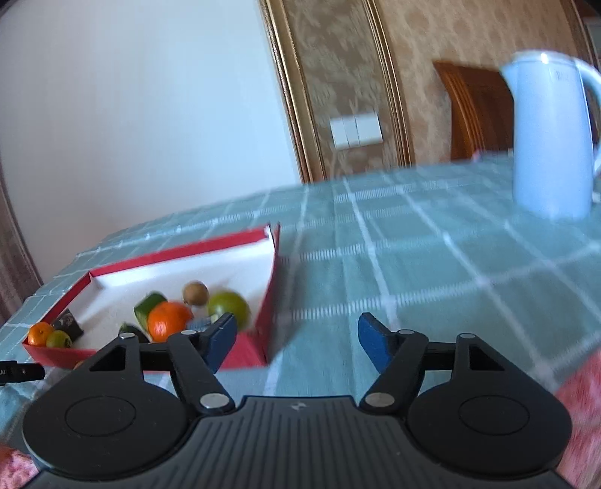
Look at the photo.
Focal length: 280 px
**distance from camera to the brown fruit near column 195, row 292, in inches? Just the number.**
10.3

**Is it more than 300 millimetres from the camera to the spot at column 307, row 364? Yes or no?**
no

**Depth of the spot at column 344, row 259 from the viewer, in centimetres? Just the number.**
30.1

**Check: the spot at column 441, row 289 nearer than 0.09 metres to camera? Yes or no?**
no

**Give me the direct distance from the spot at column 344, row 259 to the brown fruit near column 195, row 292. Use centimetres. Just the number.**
15.8

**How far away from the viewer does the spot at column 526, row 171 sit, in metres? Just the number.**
0.290

